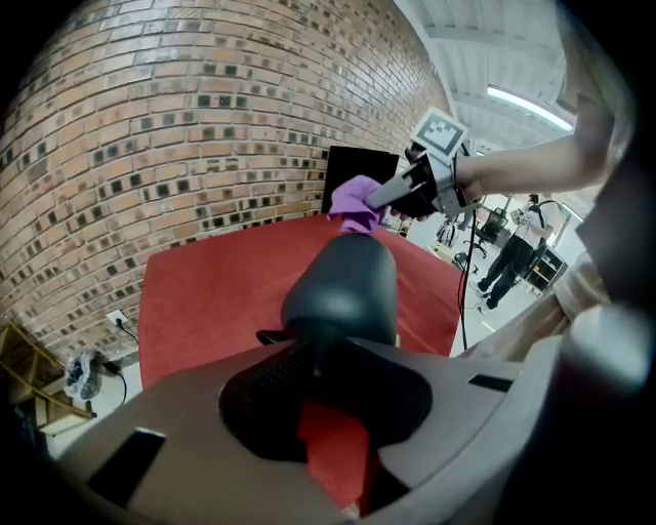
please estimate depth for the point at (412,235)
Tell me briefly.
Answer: Estimated at 1.592 meters.
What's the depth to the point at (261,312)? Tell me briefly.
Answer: 0.243 meters.
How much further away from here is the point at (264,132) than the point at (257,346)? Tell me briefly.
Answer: 0.329 meters.
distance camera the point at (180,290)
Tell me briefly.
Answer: Its depth is about 0.238 meters.
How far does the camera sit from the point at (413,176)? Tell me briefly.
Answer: I'd estimate 0.189 meters.
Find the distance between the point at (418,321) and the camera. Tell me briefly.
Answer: Close to 0.268 meters.
